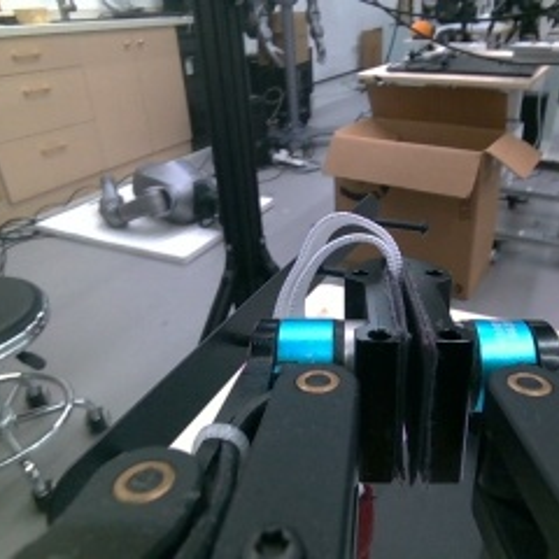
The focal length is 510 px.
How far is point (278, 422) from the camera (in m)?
0.063
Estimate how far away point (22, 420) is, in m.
1.153
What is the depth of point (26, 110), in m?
2.330
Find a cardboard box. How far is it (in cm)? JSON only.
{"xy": [422, 157], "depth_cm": 153.3}
